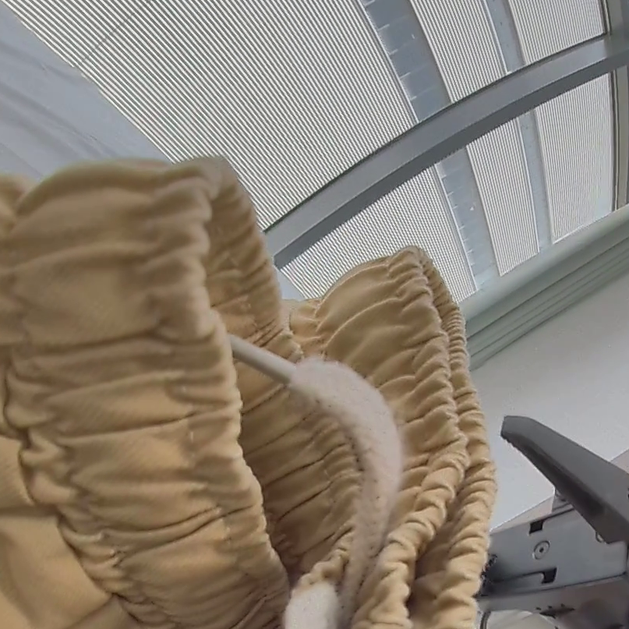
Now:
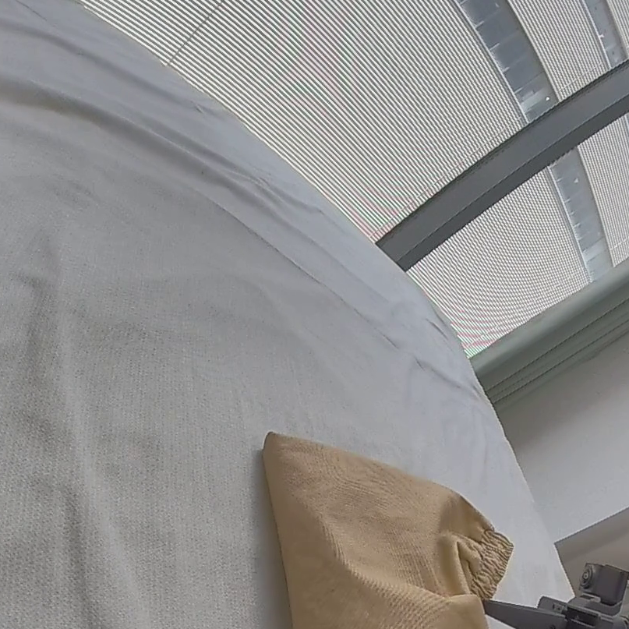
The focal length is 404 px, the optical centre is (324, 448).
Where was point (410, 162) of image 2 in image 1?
[289, 153]
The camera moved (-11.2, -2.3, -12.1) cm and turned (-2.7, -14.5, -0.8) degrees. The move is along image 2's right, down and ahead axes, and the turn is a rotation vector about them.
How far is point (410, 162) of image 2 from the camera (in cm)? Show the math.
Match in image 1: (289, 153)
Lens distortion: too large to triangulate
Depth by eye ≈ 117.2 cm
